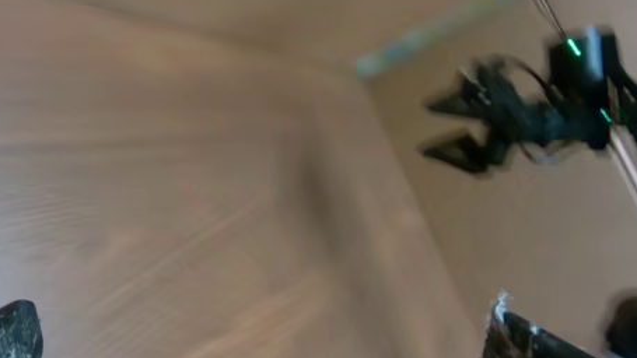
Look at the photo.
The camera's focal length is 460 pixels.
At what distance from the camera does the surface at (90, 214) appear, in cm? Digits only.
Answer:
36.4
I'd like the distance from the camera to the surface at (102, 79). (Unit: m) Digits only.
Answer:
0.434
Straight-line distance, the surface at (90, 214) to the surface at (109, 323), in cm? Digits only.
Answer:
9.1
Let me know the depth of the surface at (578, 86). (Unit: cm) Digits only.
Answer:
55.7
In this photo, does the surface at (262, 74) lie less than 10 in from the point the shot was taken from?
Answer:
Nope
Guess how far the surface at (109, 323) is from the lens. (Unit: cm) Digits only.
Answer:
34.2
